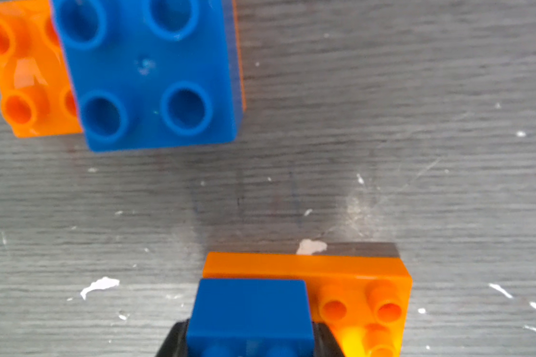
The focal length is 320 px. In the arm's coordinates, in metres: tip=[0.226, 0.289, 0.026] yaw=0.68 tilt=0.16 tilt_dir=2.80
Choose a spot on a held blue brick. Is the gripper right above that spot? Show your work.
Held blue brick: pixel (251, 307)
Going straight down, the gripper lands at: (265, 337)
Error right in the image ≈ -0.004 m
Error up in the image ≈ 0.014 m
Image right, in the arm's axes = (cos(yaw), sin(yaw)) = (cos(0.68), sin(0.68)) = (0.778, 0.629)
Image up, in the arm's axes = (-sin(yaw), cos(yaw)) = (-0.629, 0.778)
Move = error right × image right + error up × image up = -0.004 × (0.778, 0.629) + 0.014 × (-0.629, 0.778) = (-0.012, 0.008) m
Goal = tip + move = (0.226, 0.289) + (-0.012, 0.008) = (0.214, 0.297) m
Distance to move = √((-0.012)² + 0.008²) = 0.014 m
Lined up (within 0.02 m)? 0.014 < 0.02, so yes
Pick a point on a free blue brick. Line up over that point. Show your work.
Free blue brick: pixel (146, 53)
Going straight down, the gripper lands at: (265, 337)
Error right in the image ≈ -0.021 m
Error up in the image ≈ 0.075 m
Image right, in the arm's axes = (cos(yaw), sin(yaw)) = (cos(0.68), sin(0.68)) = (0.778, 0.629)
Image up, in the arm's axes = (-sin(yaw), cos(yaw)) = (-0.629, 0.778)
Move = error right × image right + error up × image up = -0.021 × (0.778, 0.629) + 0.075 × (-0.629, 0.778) = (-0.064, 0.045) m
Goal = tip + move = (0.226, 0.289) + (-0.064, 0.045) = (0.162, 0.334) m
Distance to move = √((-0.064)² + 0.045²) = 0.078 m
Lined up to begin with (within 0.02 m)? 0.078 ≥ 0.02, so no
